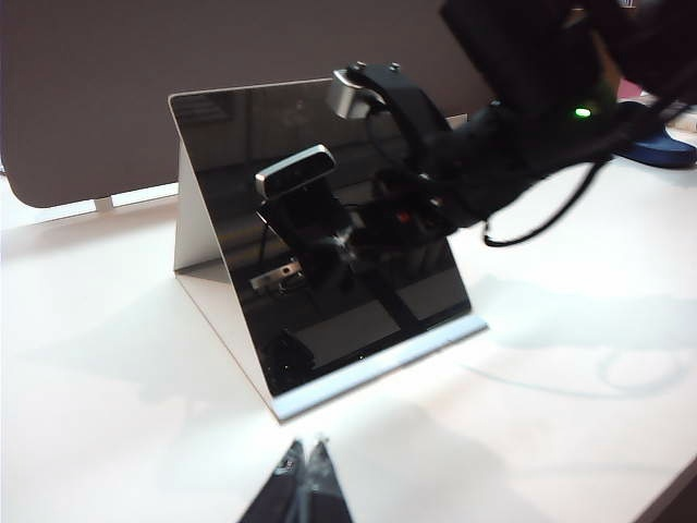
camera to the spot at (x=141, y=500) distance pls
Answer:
approximately 28.3 cm
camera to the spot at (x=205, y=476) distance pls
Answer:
approximately 29.7 cm
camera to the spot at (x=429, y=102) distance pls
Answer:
approximately 33.4 cm
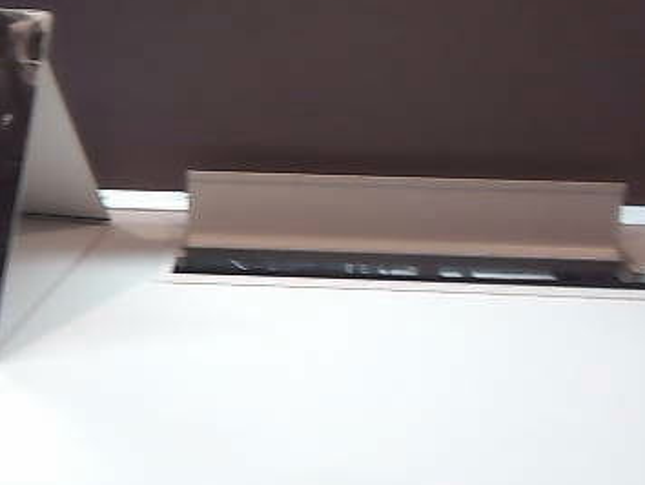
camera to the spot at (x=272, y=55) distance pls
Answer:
approximately 68.2 cm
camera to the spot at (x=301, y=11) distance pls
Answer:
approximately 66.8 cm
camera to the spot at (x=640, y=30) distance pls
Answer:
approximately 67.7 cm
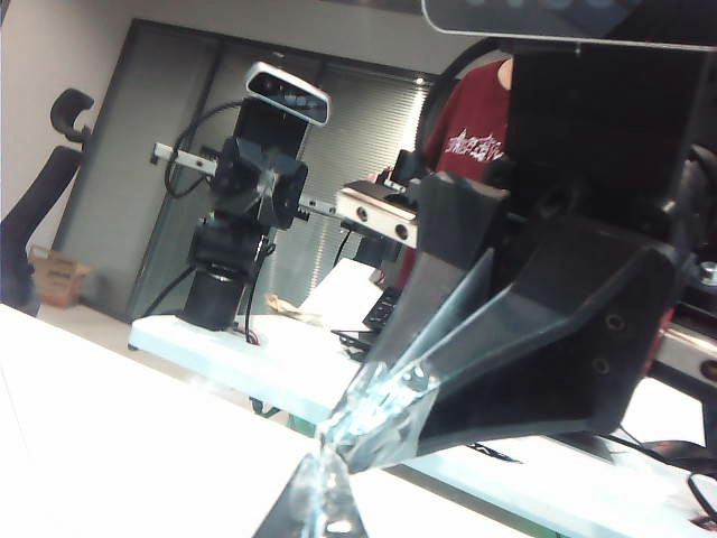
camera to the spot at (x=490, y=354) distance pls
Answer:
approximately 12.4 cm
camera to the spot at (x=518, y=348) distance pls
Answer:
approximately 12.3 cm
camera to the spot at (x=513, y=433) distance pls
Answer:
approximately 13.7 cm
